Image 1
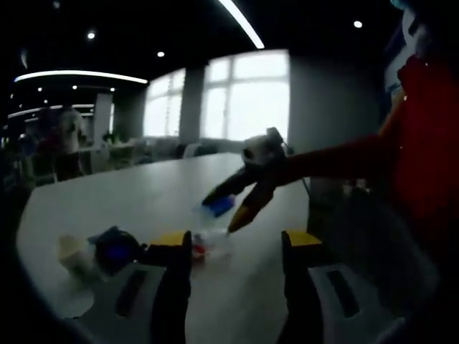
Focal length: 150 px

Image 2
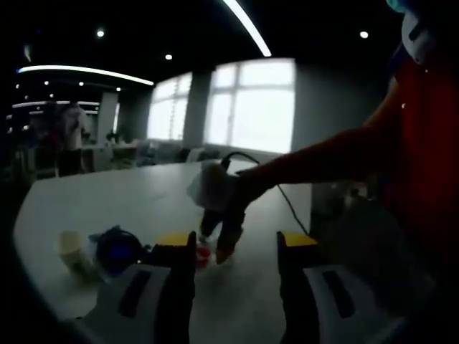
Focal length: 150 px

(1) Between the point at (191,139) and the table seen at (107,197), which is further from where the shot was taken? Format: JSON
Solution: {"value": "point at (191,139)"}
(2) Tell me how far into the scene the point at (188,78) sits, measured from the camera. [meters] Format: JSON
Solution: {"value_m": 3.21}
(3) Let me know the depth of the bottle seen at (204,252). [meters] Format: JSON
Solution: {"value_m": 0.26}
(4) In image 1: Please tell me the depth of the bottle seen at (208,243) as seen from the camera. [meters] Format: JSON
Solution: {"value_m": 0.27}
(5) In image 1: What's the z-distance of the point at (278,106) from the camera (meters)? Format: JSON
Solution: {"value_m": 2.29}
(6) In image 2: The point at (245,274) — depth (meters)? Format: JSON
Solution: {"value_m": 0.25}
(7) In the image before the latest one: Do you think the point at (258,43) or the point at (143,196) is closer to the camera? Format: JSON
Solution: {"value": "point at (143,196)"}
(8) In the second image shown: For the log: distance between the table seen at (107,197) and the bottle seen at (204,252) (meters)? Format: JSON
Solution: {"value_m": 0.50}
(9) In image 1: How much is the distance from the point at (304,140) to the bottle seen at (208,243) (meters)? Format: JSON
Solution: {"value_m": 2.30}
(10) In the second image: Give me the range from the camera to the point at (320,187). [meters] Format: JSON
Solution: {"value_m": 2.09}
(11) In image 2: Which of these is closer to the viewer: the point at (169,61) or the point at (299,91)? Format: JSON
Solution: {"value": "point at (299,91)"}
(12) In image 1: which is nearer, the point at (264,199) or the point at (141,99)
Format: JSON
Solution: {"value": "point at (264,199)"}
